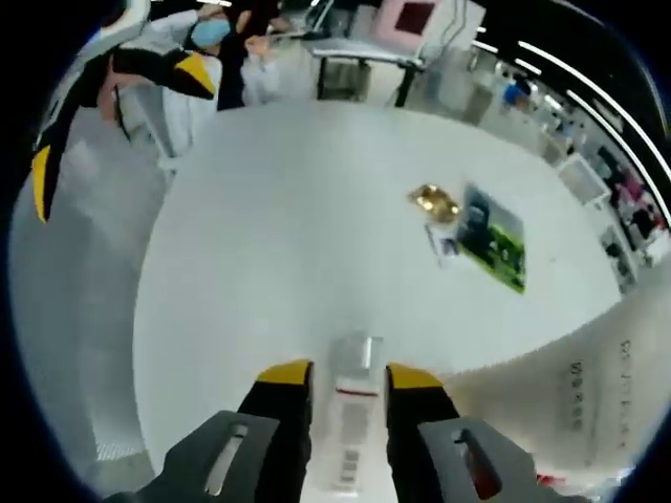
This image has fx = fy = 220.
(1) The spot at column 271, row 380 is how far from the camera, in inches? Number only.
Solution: 3.3
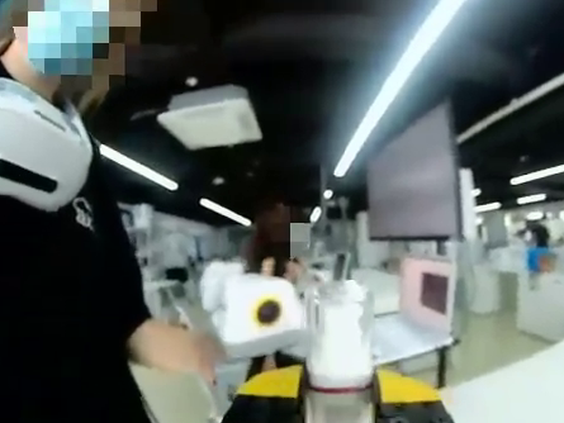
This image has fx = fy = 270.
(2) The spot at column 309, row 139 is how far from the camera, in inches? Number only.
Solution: 150.5
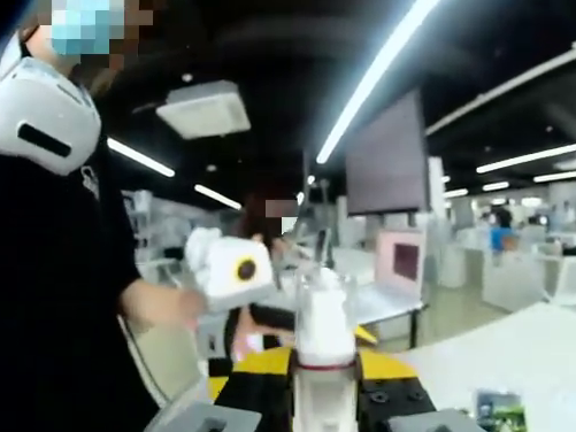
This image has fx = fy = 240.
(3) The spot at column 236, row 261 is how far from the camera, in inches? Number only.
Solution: 8.8
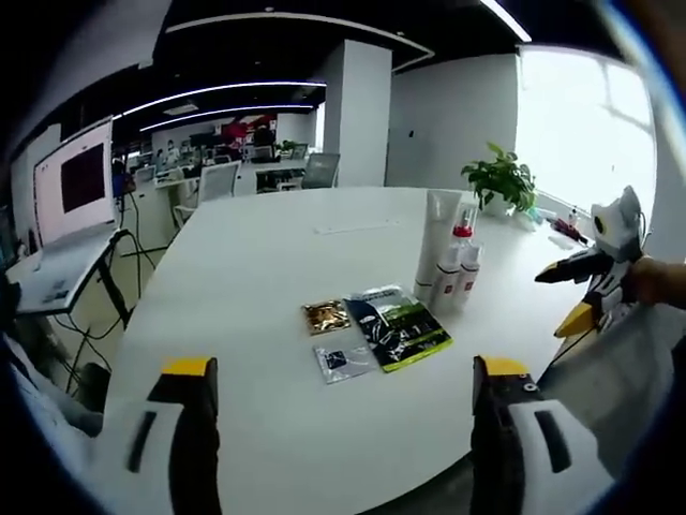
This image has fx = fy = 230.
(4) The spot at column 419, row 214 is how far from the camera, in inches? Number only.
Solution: 33.0
